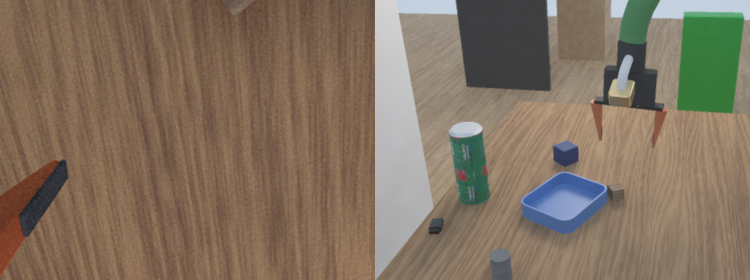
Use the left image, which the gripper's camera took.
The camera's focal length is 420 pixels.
depth at the surface at (237, 152)	0.20 m
z offset the surface at (140, 212) from the surface at (292, 96)	0.03 m
measured depth of the surface at (19, 56)	0.19 m
depth to the surface at (306, 114)	0.19 m
the surface at (106, 103) observed depth	0.19 m
the surface at (126, 37) distance from lens	0.18 m
